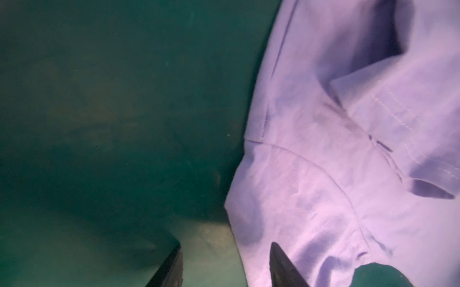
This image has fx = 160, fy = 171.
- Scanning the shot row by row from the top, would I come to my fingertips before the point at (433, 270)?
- Yes.
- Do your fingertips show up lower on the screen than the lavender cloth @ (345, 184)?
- Yes.
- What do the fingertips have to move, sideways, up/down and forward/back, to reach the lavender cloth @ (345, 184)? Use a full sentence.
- In the tool frame, the lavender cloth is offset from the fingertips by 0.088 meters right, 0.015 meters up and 0.034 meters forward.
